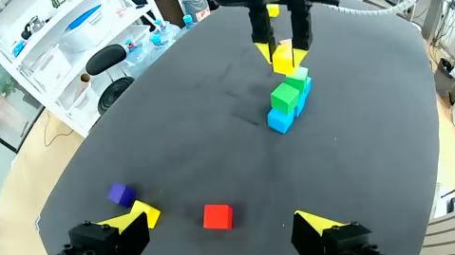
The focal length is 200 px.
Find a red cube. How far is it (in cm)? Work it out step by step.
Position in the image: (217, 214)
Edge pixels: (204, 217), (232, 217)
Span in pixels = 232 − 204 = 28 px
Real span ≈ 3.4 cm
Depth = focal length × real span ÷ span in pixels = 200 × 3.4 ÷ 28 = 24.3 cm
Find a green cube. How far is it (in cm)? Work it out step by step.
Position in the image: (284, 96)
Edge pixels: (271, 92), (296, 103)
Span in pixels = √((296 − 271)² + (103 − 92)²) = 27 px
Real span ≈ 3.7 cm
Depth = focal length × real span ÷ span in pixels = 200 × 3.7 ÷ 27 = 27.4 cm
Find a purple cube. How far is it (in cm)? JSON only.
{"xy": [122, 195], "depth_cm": 27.8}
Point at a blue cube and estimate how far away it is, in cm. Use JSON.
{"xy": [280, 121], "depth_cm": 27.8}
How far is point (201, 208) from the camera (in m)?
0.27
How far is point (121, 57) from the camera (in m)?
1.02
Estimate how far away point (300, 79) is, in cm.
26.5
